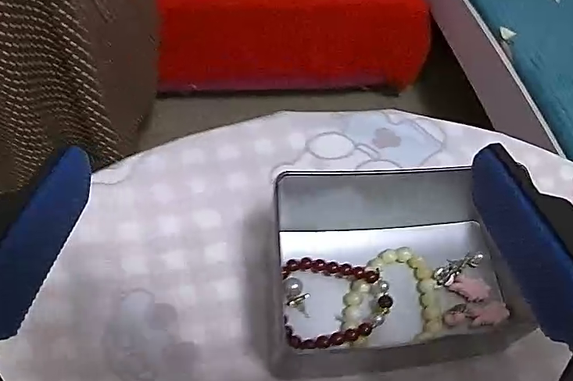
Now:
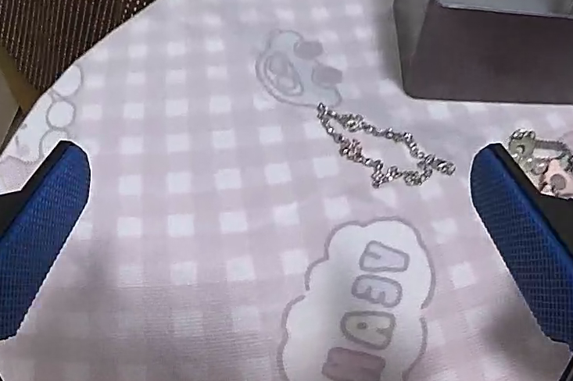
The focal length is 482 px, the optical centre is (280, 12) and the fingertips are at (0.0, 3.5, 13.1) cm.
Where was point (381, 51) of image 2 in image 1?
[245, 316]
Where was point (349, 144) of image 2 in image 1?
out of view
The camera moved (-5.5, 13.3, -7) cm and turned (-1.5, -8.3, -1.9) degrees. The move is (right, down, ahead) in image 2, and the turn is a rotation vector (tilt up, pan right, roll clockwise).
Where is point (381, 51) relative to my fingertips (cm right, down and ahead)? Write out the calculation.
Same point in image 1: (245, 316)
Lens distortion: too large to triangulate
Depth ≈ 29.6 cm
Right of the camera = (x - centre x) * depth / focal length = (381 - 280) * 29.6 / 482 = 6.2 cm
Down from the camera = (y - centre y) * depth / focal length = (51 - 12) * 29.6 / 482 = 2.4 cm
From the fingertips = (right, down, depth) - fingertips = (6.2, 2.4, 29.6) - (0.0, 3.5, 13.1) = (6.2, -1.1, 16.5) cm
Between the fingers? no
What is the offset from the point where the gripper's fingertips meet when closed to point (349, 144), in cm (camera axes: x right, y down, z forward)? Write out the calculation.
Same point in image 1: out of view, so can't triangulate
Depth ≈ 23.9 cm
Right of the camera ≈ 3.5 cm
Down from the camera ≈ 6.8 cm
From the fingertips = (right, down, depth) - fingertips = (3.5, 6.8, 23.9) - (0.0, 3.5, 13.1) = (3.5, 3.3, 10.8) cm
Between the fingers? no
